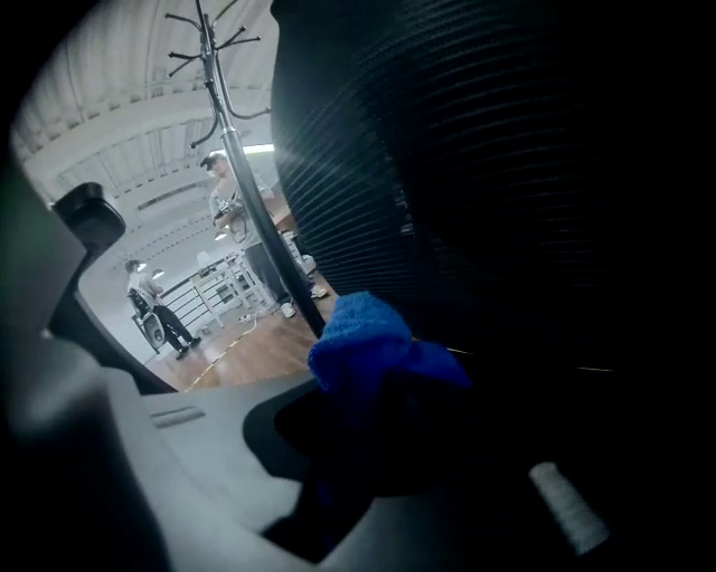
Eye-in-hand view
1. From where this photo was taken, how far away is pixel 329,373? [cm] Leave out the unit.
8.1
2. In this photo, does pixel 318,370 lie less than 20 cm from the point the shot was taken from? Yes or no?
Yes
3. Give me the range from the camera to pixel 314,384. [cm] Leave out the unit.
7.7
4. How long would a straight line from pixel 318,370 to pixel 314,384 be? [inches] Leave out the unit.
0.3
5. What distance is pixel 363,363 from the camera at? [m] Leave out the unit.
0.083
